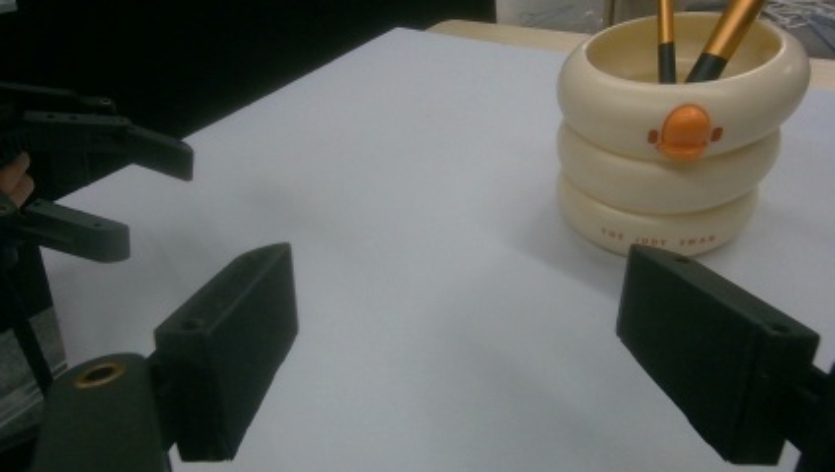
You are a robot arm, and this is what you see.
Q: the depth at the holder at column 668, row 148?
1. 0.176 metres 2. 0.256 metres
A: 1.
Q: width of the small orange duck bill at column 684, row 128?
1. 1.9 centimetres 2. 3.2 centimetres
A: 1.
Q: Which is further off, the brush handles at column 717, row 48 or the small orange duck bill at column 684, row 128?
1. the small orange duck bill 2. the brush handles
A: 2.
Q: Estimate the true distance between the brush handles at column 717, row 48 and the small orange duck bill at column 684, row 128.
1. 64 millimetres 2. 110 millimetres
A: 1.
